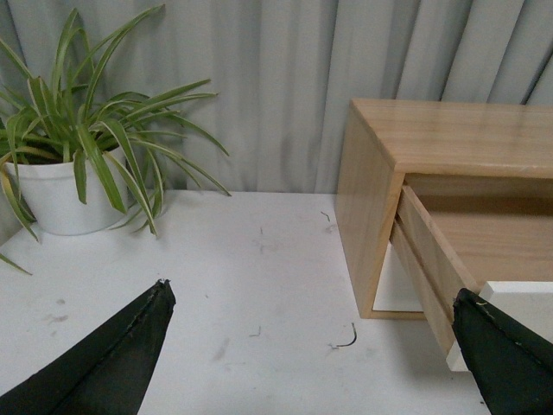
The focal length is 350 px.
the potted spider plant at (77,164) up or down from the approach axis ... down
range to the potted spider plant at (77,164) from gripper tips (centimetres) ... 41
